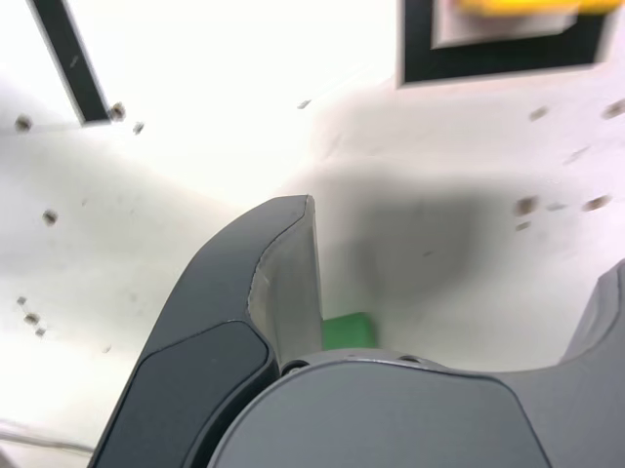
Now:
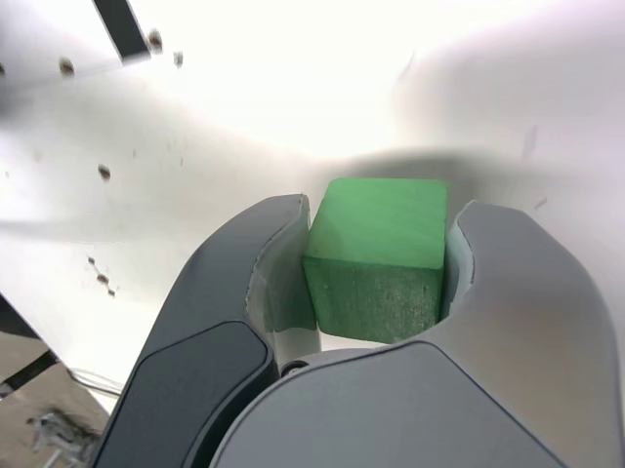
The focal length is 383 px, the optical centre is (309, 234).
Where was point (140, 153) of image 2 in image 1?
[90, 202]
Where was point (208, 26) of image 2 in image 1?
[167, 105]
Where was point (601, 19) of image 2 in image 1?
[454, 133]
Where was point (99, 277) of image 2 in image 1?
[27, 317]
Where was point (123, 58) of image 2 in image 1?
[84, 123]
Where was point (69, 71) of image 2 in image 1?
[25, 127]
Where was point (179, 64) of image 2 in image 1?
[138, 131]
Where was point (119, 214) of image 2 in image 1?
[61, 255]
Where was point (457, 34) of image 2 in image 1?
[363, 131]
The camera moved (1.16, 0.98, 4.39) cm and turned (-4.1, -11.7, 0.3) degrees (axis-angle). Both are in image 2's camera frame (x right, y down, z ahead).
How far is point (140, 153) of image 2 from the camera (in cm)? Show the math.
In image 1: (90, 202)
Lens distortion: small
Corrected for the turn = (90, 202) rotated by (4.1, 11.7, -0.3) degrees = (183, 179)
Disparity in x = 183 - 140 = 43 px
Pixels from centre = 183 - 309 = -126 px
Depth = (focal length · move right - pixels from centre · move ahead) / disparity = (383 · 1.16 - (-126) · 4.39) / 43 = (444.28 - (-553.14)) / 43 = 997.42 / 43 = 23.2 cm
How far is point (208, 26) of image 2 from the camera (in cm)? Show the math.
In image 1: (167, 105)
Lens distortion: small
Corrected for the turn = (167, 105) rotated by (4.1, 11.7, -0.3) degrees = (248, 82)
Disparity in y = 82 - 26 = 56 px
Pixels from centre = 82 - 234 = -152 px
Depth = (focal length · move down - pixels from centre · move ahead) / disparity = (383 · 0.98 - (-152) · 4.39) / 56 = (375.34 - (-667.28)) / 56 = 1042.62 / 56 = 18.6 cm
